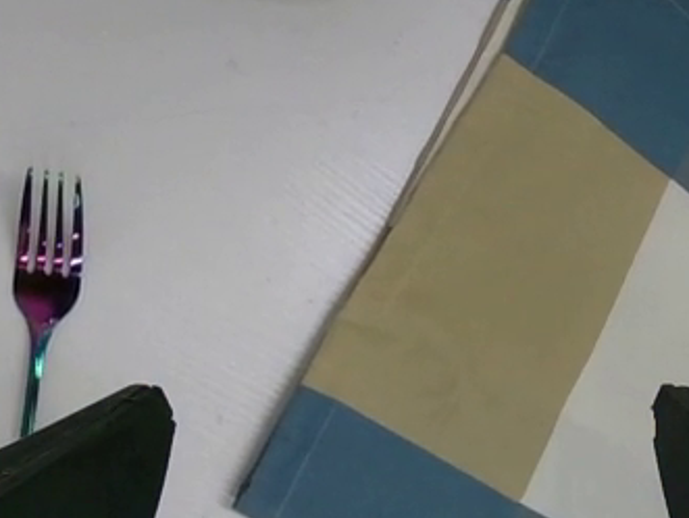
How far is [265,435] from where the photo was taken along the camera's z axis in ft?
1.259

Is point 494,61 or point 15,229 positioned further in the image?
point 494,61

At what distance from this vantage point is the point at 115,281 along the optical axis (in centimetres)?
37.2

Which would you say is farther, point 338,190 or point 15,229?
point 338,190

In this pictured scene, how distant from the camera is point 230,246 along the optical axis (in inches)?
15.09

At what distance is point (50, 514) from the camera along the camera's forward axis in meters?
0.109

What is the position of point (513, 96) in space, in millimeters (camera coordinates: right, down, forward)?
(86, -83, 415)

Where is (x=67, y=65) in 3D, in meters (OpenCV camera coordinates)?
(-0.118, -0.082, 0.371)

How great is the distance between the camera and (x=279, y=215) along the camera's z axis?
38.9cm

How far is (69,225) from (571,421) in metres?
0.261

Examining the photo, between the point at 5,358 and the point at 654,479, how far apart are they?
330mm

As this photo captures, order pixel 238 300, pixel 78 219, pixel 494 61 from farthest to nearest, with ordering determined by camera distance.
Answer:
pixel 494 61, pixel 238 300, pixel 78 219

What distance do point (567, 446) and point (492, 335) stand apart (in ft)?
0.240

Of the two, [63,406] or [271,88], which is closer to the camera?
[63,406]

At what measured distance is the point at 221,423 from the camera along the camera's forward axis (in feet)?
1.246

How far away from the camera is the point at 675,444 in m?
0.133

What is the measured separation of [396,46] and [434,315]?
0.434 feet

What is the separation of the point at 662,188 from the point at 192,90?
25.0cm

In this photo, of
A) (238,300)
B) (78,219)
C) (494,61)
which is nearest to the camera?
(78,219)

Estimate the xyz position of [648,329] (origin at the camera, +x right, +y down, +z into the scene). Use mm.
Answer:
(166, 38, 428)

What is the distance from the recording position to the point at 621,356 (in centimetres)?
42.3

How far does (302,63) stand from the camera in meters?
0.394

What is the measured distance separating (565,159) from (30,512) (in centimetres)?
36.2
